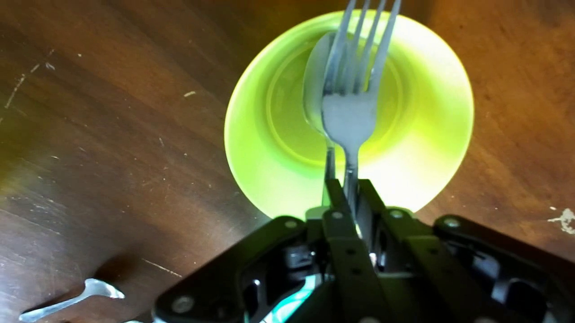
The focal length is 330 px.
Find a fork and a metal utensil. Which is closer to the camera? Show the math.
Fork: pixel (350, 95), depth ≈ 16.4 cm
Metal utensil: pixel (96, 287), depth ≈ 28.5 cm
Depths: 16.4 < 28.5
Answer: fork
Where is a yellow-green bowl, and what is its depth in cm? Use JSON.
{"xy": [412, 153], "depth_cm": 19.4}
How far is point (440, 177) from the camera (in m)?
0.177
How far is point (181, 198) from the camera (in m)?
0.239
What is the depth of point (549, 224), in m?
0.260
